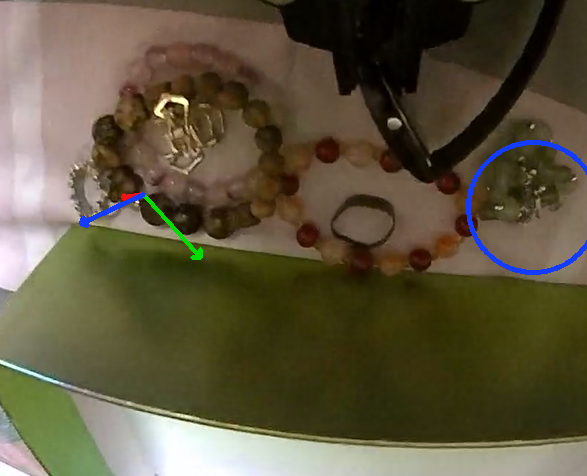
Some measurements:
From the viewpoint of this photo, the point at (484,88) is 0.12 m away.
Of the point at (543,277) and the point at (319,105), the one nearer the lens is the point at (319,105).
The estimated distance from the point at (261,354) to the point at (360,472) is 0.16 m.
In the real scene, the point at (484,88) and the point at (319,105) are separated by 0.05 m, point to point.
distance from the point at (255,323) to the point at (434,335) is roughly 0.05 m
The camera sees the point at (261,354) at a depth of 0.12 m.
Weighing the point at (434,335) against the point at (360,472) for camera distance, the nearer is the point at (434,335).
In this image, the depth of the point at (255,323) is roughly 0.13 m.
